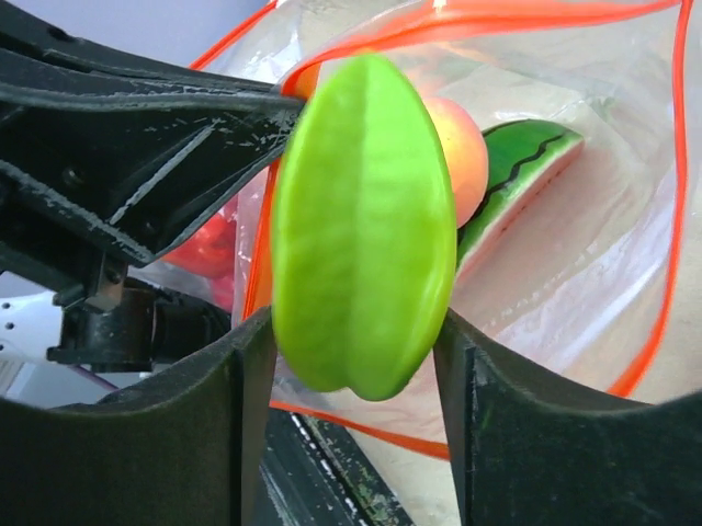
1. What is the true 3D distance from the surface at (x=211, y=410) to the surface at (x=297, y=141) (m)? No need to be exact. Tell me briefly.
Roughly 0.07 m in a straight line.
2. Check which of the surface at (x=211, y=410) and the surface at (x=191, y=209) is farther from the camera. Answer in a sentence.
The surface at (x=191, y=209) is the farther one.
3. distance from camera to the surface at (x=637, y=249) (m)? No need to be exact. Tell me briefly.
Close to 0.28 m.
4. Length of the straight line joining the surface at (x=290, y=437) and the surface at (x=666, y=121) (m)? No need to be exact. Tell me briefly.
Estimated: 0.40 m.
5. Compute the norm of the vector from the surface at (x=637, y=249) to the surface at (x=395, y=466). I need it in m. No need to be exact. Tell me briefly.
Looks like 0.24 m.
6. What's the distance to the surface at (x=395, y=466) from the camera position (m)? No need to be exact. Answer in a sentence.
That's 0.35 m.
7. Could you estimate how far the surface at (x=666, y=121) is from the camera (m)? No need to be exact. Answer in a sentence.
Its depth is about 0.29 m.
